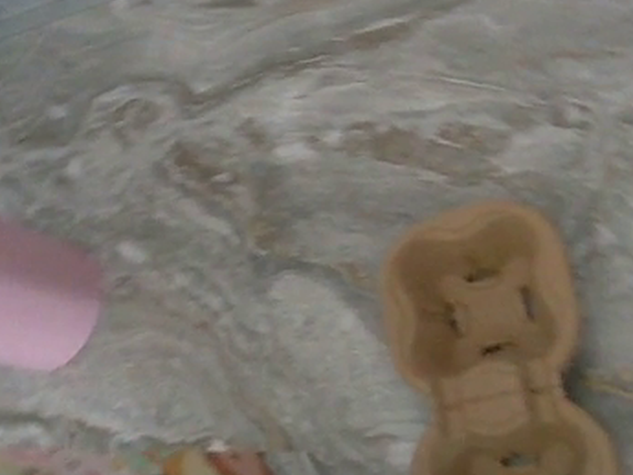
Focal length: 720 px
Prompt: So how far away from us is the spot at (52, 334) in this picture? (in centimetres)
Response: approx. 54.4 cm

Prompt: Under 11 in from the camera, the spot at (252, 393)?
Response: nope

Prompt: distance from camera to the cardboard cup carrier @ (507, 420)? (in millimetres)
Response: approx. 360 mm

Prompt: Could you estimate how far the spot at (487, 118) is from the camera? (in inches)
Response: approx. 18.5 in

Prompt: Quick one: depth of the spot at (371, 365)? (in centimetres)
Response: approx. 45.7 cm

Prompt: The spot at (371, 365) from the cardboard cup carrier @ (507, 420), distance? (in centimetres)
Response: approx. 11.6 cm

